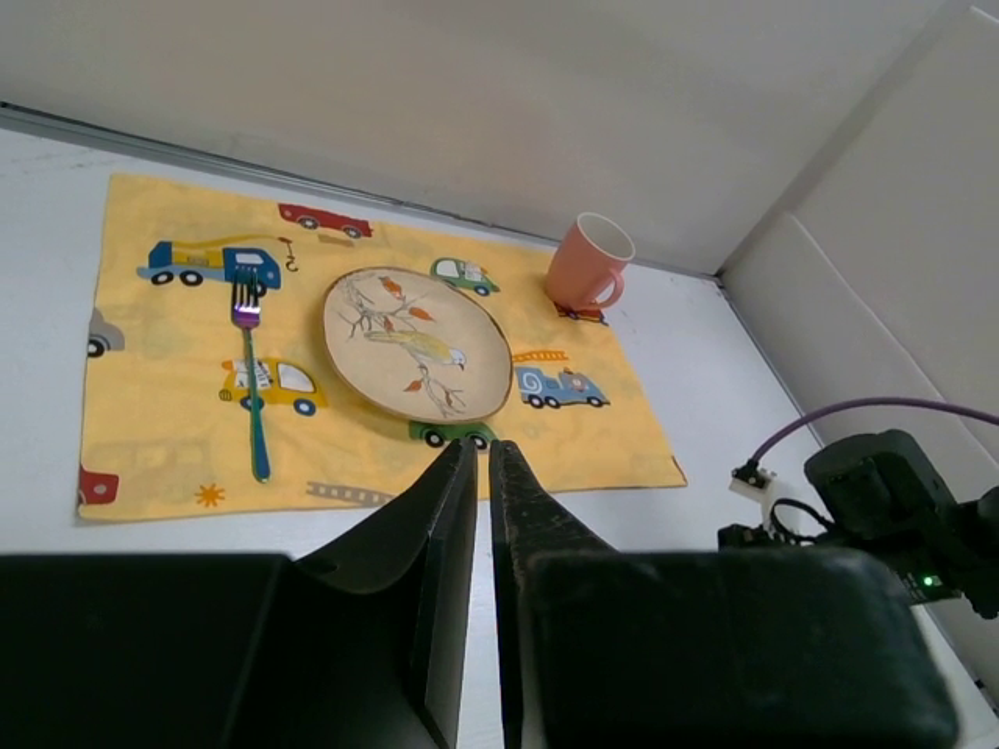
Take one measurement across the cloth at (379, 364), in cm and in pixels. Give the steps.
Physical size: about 56.0 cm
Edge pixels: (88, 346), (638, 380)
Size in pixels = sqrt((638 - 88)^2 + (380 - 346)^2) = 551 px
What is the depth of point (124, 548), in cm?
38.6
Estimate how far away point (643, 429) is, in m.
0.70
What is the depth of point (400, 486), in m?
0.51
